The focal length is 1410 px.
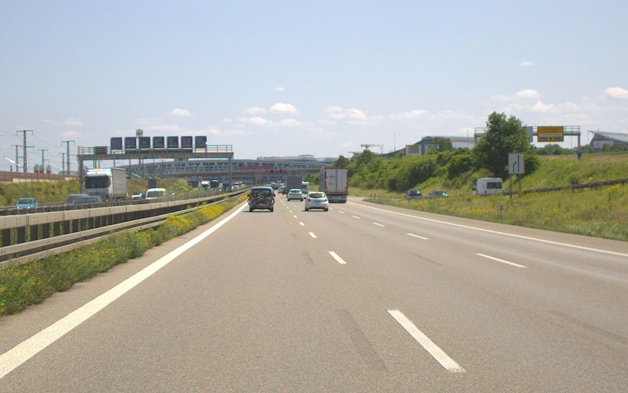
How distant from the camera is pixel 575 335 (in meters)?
15.2

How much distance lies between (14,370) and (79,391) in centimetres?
133

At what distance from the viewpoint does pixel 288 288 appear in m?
21.8

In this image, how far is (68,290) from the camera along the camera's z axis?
20.4 m

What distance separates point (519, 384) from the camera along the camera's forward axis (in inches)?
445

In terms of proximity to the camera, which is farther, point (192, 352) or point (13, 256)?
point (13, 256)

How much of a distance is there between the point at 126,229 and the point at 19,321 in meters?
16.1

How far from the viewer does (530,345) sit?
1415 centimetres

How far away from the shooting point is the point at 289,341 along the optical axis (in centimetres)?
1431

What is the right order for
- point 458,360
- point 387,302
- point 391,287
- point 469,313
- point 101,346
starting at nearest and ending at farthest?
1. point 458,360
2. point 101,346
3. point 469,313
4. point 387,302
5. point 391,287

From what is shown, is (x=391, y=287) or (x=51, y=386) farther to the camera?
(x=391, y=287)

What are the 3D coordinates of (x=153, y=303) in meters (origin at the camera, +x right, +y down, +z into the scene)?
(-2.14, 1.41, 18.72)

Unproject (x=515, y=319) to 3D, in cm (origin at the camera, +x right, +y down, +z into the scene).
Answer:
(243, 147, 1706)

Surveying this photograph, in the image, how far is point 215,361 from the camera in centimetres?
1260

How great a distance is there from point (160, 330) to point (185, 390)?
4526mm

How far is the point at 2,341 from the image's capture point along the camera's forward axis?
1409 cm

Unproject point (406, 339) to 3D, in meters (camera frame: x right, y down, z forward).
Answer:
(0.96, 1.47, 14.62)

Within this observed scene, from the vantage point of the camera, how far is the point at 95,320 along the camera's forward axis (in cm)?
1645

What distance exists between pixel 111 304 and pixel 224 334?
13.4ft

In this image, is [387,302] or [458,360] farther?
[387,302]

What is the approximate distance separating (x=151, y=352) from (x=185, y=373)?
64.5 inches

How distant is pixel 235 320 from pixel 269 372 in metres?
4.69

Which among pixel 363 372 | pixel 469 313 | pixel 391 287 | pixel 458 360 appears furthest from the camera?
pixel 391 287
